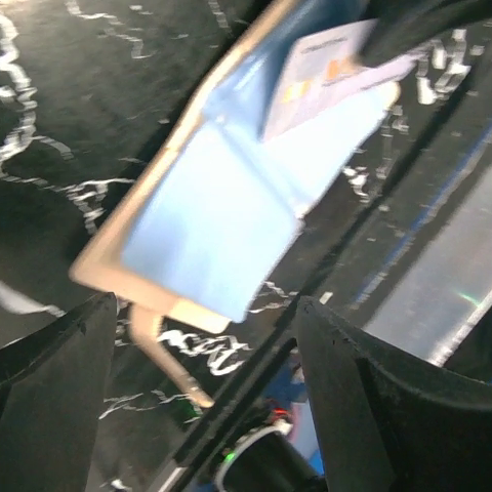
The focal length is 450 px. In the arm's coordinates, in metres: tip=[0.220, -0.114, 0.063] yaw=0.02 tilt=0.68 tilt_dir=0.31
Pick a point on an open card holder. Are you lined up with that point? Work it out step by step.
Open card holder: at (214, 220)
Spot straight below the gripper: (153, 254)
Error right in the picture: about 0.031 m
Error up in the picture: about 0.001 m
Picture right, in the arm's axes = (cos(yaw), sin(yaw)) = (cos(0.02), sin(0.02)) = (1.000, 0.020)
Picture up, in the arm's axes = (-sin(yaw), cos(yaw)) = (-0.020, 1.000)
Move = error right * picture right + error up * picture up = 0.031 * (1.000, 0.020) + 0.001 * (-0.020, 1.000) = (0.031, 0.002) m
Target = tip + move = (0.220, -0.114) + (0.031, 0.002) = (0.251, -0.112) m
Length of the move = sqrt(0.031^2 + 0.002^2) = 0.031 m
Lined up (within 0.02 m)? 0.031 >= 0.02, so no
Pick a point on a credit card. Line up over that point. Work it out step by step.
Credit card: at (322, 77)
Spot straight below the gripper: (153, 254)
Error right in the picture: about 0.079 m
Error up in the picture: about 0.051 m
Picture right, in the arm's axes = (cos(yaw), sin(yaw)) = (cos(0.02), sin(0.02)) = (1.000, 0.020)
Picture up, in the arm's axes = (-sin(yaw), cos(yaw)) = (-0.020, 1.000)
Move = error right * picture right + error up * picture up = 0.079 * (1.000, 0.020) + 0.051 * (-0.020, 1.000) = (0.078, 0.053) m
Target = tip + move = (0.220, -0.114) + (0.078, 0.053) = (0.298, -0.061) m
Length of the move = sqrt(0.078^2 + 0.053^2) = 0.094 m
Lined up to begin with (within 0.02 m)? 0.094 >= 0.02, so no
